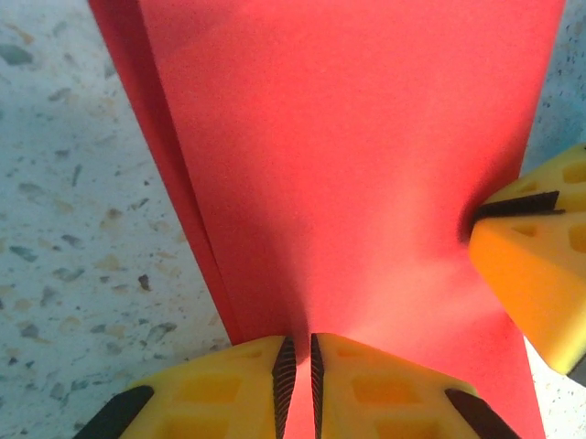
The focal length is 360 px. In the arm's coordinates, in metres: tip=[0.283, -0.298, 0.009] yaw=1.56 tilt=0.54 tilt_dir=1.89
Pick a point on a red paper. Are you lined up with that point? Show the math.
Red paper: at (346, 128)
Where the gripper would land: (297, 349)
Offset right in the image ≈ 0.011 m
Offset up in the image ≈ 0.056 m
Image right, in the arm's axes = (cos(yaw), sin(yaw)) = (cos(1.56), sin(1.56)) = (0.011, 1.000)
Image up, in the arm's axes = (-sin(yaw), cos(yaw)) = (-1.000, 0.011)
Move = offset right × image right + offset up × image up = 0.011 × (0.011, 1.000) + 0.056 × (-1.000, 0.011) = (-0.056, 0.012) m
Target = tip + move = (0.283, -0.298) + (-0.056, 0.012) = (0.227, -0.286) m
Length of the move = √((-0.056)² + 0.012²) = 0.057 m
Lined up (within 0.02 m)? 0.057 ≥ 0.02, so no
